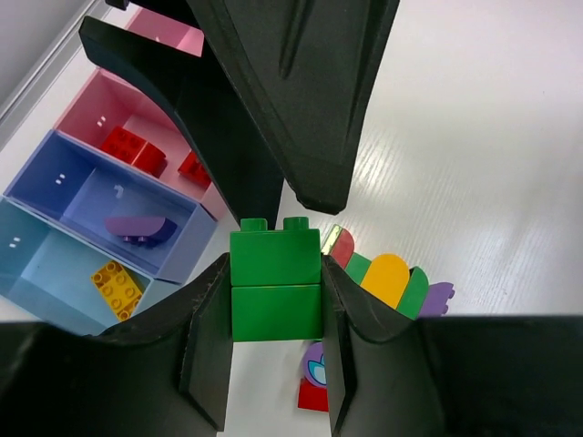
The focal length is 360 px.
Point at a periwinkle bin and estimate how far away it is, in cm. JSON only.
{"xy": [69, 182], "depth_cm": 37.8}
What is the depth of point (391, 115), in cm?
40.7
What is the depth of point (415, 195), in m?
0.38
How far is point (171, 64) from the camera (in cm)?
15.3
